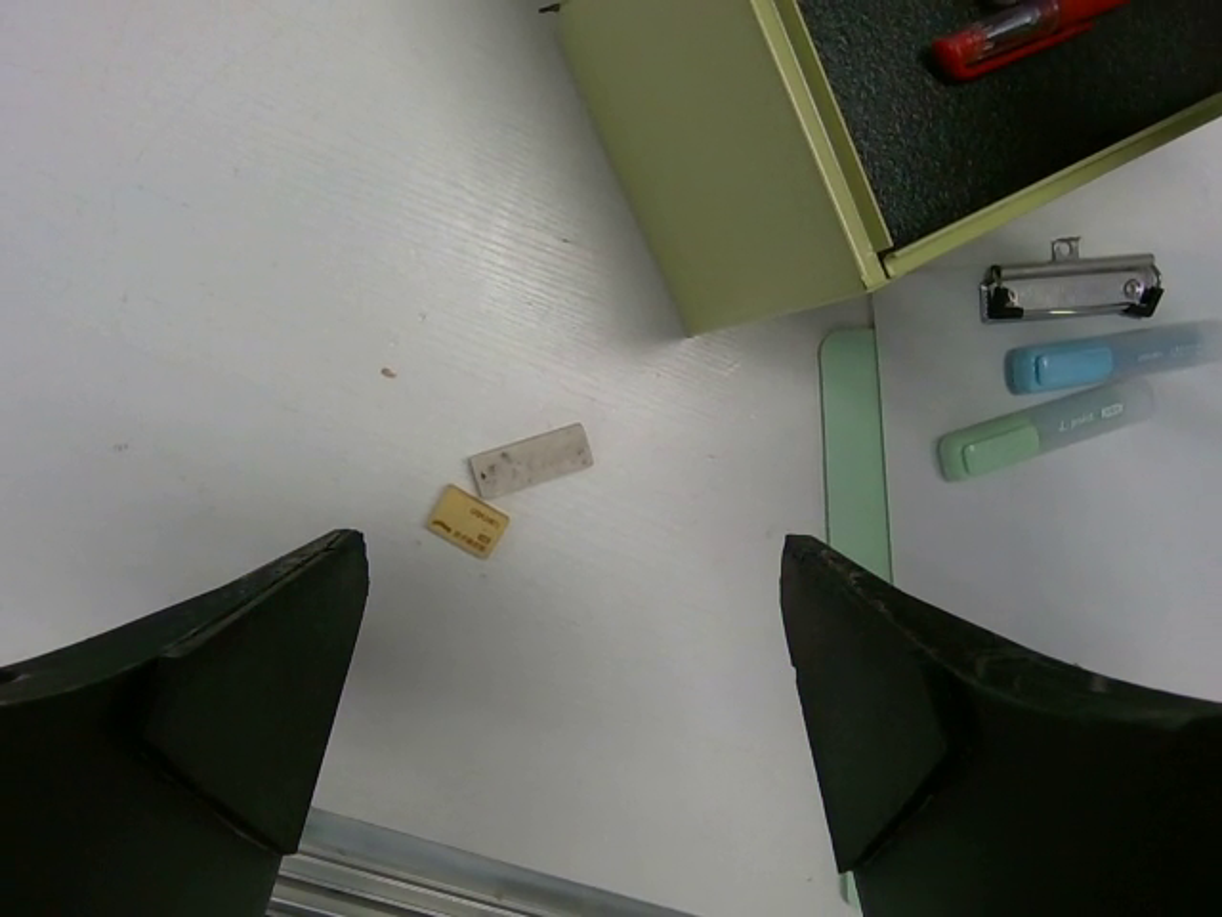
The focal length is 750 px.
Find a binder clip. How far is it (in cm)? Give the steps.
Location: (1070, 287)
Edge pixels: (1069, 237), (1071, 316)
Size in the image = √((1071 - 1069)² + (316 - 237)²) = 79 px
True size ≈ 4.0 cm
Depth = focal length · true size / size in the image = 750 · 4.0 / 79 = 38.0 cm
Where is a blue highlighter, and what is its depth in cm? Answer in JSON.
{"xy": [1098, 360], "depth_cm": 37.1}
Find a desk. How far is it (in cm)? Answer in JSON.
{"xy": [230, 230], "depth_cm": 32.5}
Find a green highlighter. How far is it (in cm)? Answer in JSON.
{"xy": [1041, 430], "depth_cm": 37.5}
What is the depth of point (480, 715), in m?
0.36
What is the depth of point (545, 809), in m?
0.37
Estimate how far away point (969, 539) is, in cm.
38.8
